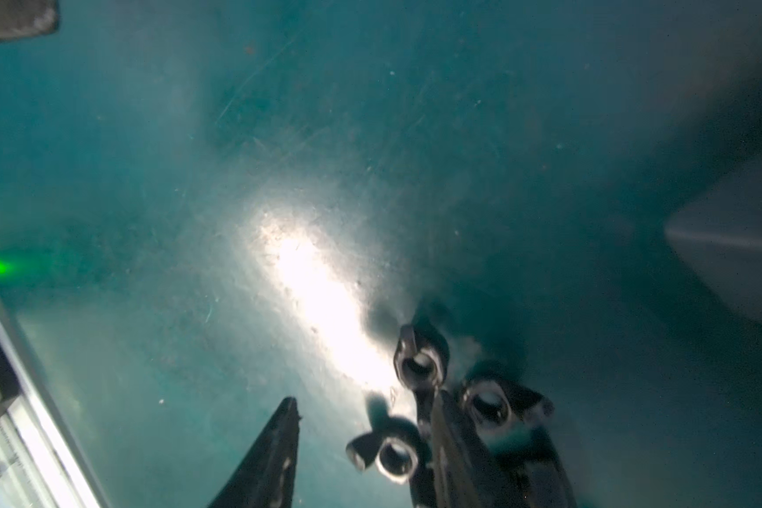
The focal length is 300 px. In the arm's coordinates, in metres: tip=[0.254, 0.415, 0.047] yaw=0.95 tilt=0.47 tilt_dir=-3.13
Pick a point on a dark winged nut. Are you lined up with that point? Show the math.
Dark winged nut: at (388, 451)
Going straight down, the gripper lands at: (386, 378)
Error right in the picture ~ 0.002 m
Error up in the picture ~ -0.029 m
Picture right, in the arm's axes = (cos(yaw), sin(yaw)) = (cos(0.95), sin(0.95)) = (0.582, 0.813)
Picture up, in the arm's axes = (-sin(yaw), cos(yaw)) = (-0.813, 0.582)
Move = error right * picture right + error up * picture up = 0.002 * (0.582, 0.813) + (-0.029) * (-0.813, 0.582) = (0.025, -0.015) m
Target = tip + move = (0.254, 0.415) + (0.025, -0.015) = (0.279, 0.400) m
Distance to move = sqrt(0.025**2 + (-0.015)**2) = 0.029 m
Lined up (within 0.02 m)? 0.029 >= 0.02, so no
